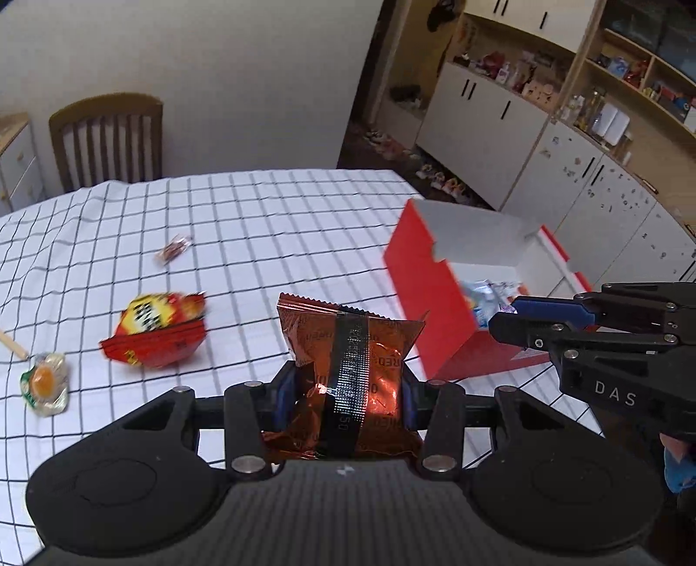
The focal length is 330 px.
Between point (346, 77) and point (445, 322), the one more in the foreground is point (445, 322).
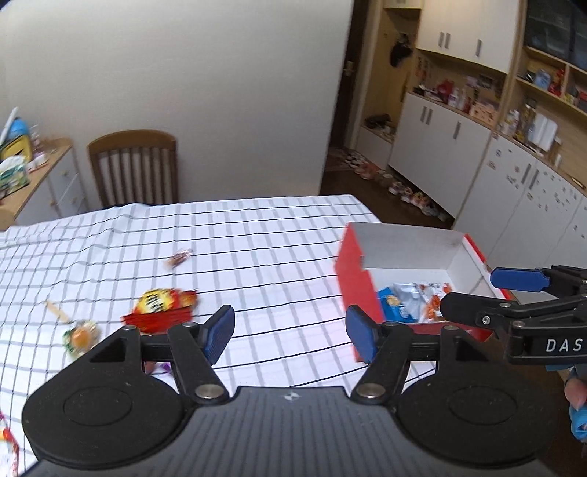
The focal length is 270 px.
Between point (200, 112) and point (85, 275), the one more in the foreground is point (85, 275).
